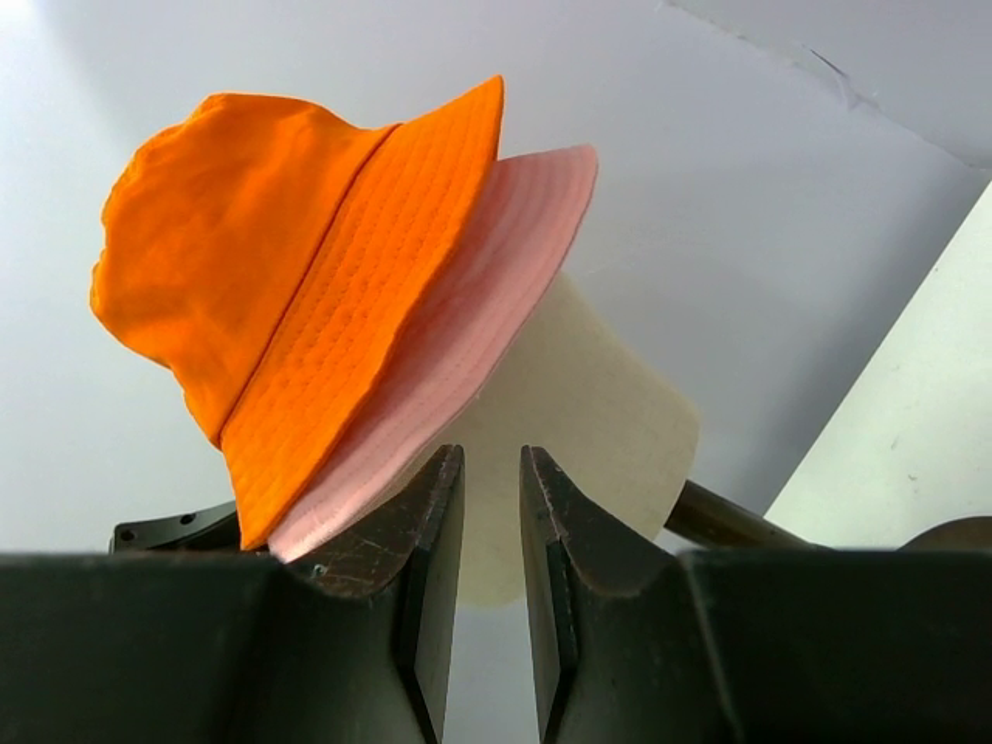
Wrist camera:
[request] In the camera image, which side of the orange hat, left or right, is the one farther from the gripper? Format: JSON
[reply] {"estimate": "left"}
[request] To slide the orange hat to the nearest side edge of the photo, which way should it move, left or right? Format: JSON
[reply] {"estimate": "left"}
